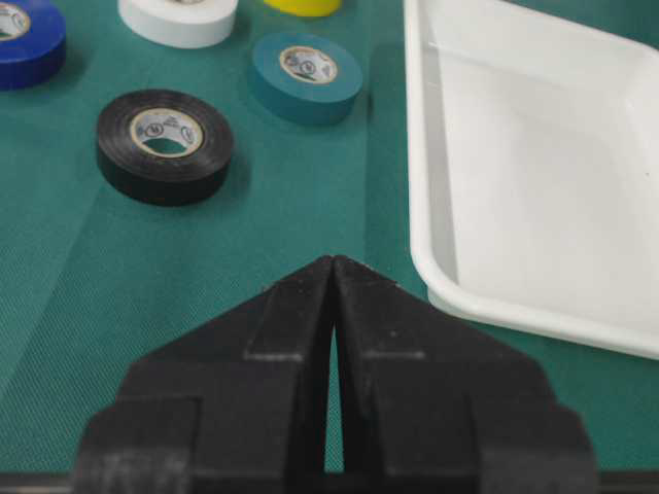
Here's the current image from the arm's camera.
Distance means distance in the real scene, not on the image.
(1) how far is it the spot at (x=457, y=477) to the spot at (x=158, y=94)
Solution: 328 mm
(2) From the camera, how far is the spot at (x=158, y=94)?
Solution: 358 mm
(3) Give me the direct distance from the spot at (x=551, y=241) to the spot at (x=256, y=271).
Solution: 189 mm
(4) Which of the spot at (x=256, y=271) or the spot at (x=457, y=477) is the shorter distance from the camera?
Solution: the spot at (x=457, y=477)
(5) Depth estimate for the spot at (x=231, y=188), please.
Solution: 359 mm
